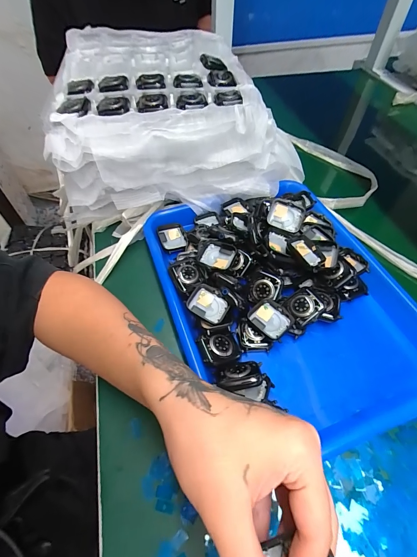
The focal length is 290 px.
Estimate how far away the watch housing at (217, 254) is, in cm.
34.2
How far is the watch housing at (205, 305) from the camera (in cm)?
31.2
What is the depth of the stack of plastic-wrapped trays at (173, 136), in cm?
47.2
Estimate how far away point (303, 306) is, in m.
0.307
